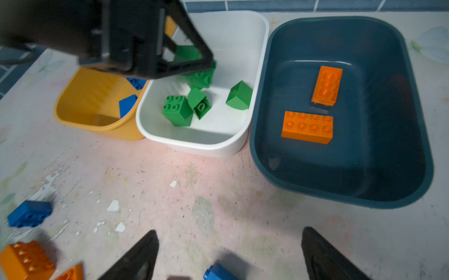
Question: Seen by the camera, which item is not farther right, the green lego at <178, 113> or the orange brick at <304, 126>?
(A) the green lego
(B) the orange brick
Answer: (A) the green lego

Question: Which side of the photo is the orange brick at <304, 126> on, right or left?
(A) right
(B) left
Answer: (A) right

